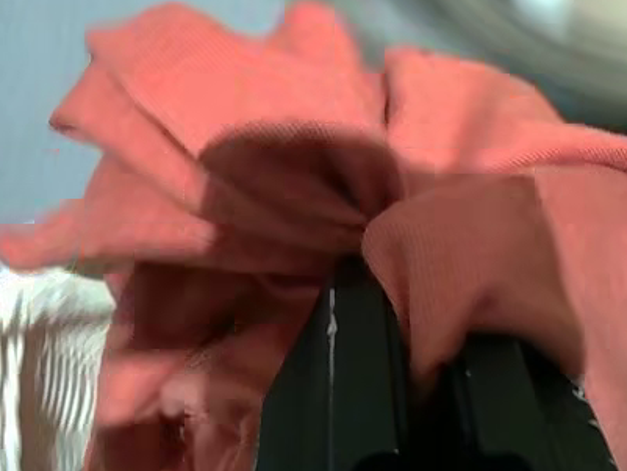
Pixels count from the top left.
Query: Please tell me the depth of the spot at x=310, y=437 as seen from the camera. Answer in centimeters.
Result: 7.2 cm
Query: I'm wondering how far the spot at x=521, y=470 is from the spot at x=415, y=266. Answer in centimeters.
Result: 3.2 cm
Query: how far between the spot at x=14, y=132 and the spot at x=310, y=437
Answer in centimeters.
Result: 25.5 cm
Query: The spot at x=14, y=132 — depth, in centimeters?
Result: 27.7 cm
